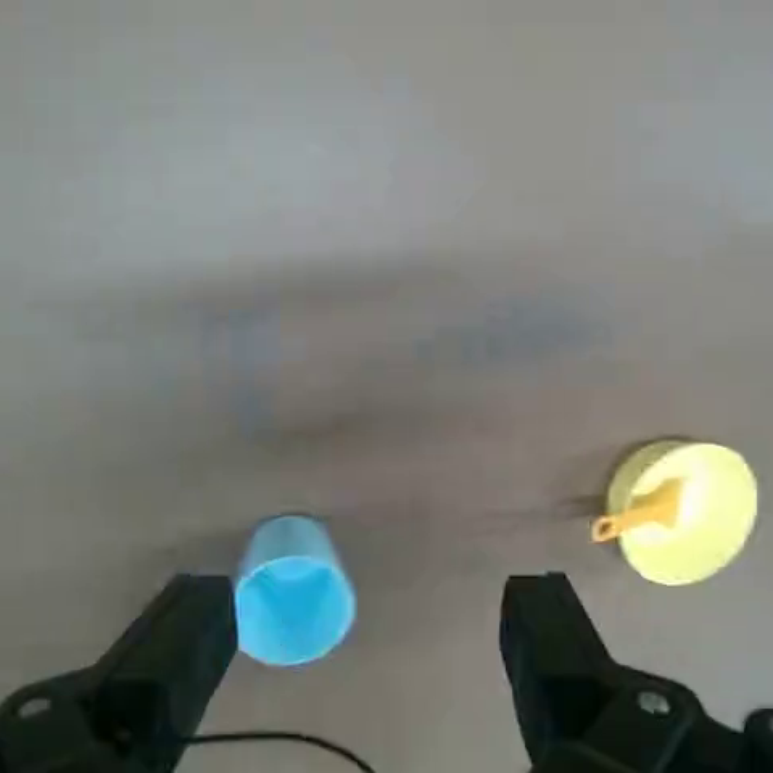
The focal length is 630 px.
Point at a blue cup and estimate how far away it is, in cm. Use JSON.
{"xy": [292, 586], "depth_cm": 45.7}
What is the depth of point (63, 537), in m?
0.425
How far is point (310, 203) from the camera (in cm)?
40.7
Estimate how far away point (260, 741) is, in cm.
49.8
